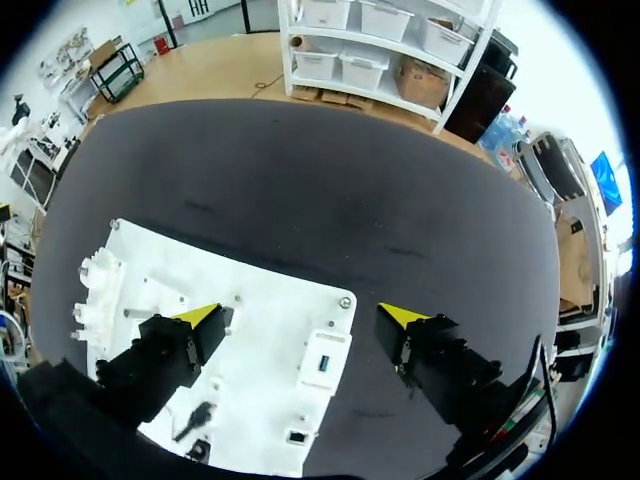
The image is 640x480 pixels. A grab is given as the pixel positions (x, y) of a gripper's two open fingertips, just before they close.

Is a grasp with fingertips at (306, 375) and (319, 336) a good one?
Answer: No

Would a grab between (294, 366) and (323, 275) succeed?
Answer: No

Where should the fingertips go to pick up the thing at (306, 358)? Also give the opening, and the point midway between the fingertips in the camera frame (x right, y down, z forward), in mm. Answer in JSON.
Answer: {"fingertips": [[289, 350], [353, 364]], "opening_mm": 53, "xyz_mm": [11, 97, 144]}

